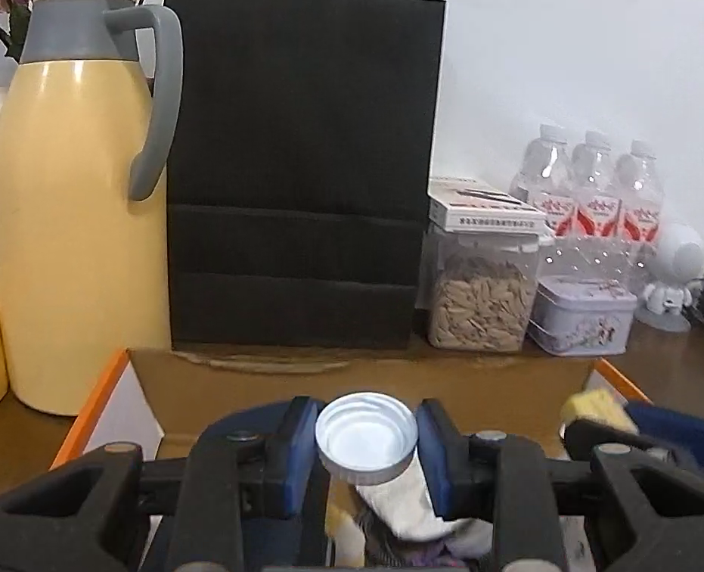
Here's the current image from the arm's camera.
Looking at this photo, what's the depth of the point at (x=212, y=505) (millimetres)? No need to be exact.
78 mm

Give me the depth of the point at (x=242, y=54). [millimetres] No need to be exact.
462 mm

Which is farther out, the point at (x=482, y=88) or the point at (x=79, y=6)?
the point at (x=482, y=88)

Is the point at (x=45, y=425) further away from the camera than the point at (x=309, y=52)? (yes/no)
no

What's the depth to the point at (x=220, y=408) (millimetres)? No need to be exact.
358 mm

